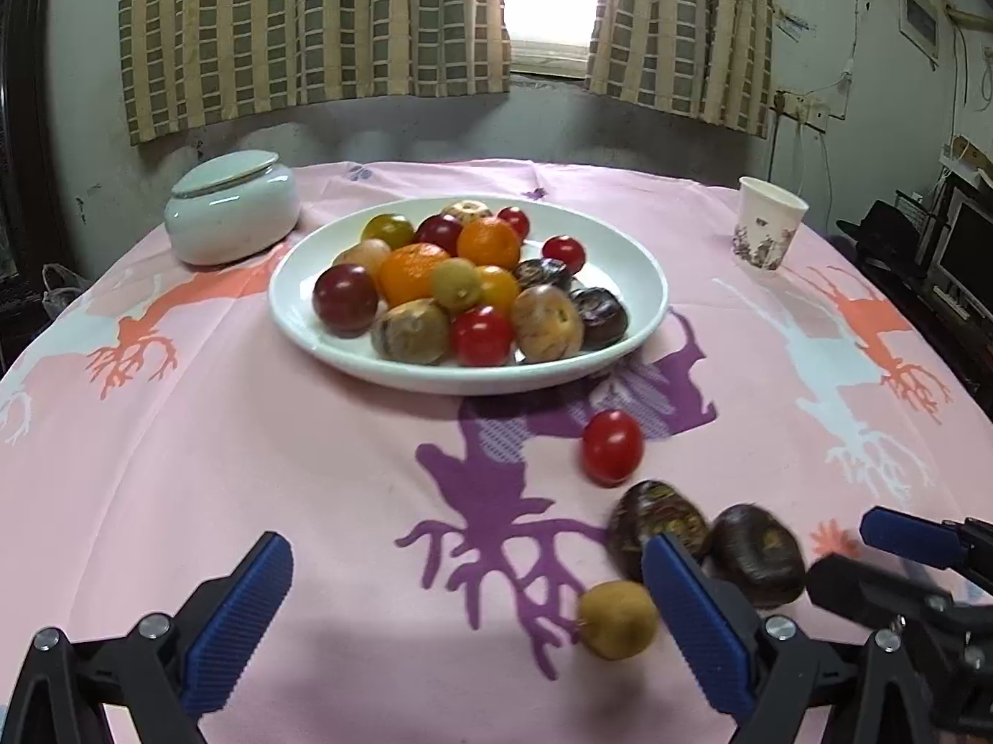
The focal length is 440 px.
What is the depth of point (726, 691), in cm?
6.1
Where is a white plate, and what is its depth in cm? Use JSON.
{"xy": [639, 270], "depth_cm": 27.9}
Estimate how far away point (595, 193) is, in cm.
44.7
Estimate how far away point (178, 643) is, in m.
0.06
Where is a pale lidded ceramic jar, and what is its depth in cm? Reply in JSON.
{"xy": [233, 209], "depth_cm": 31.3}
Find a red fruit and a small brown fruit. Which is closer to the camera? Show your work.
Red fruit: at (612, 448), depth ≈ 17.3 cm
Small brown fruit: at (617, 620), depth ≈ 12.4 cm
Depths: 12.4 < 17.3
Answer: small brown fruit
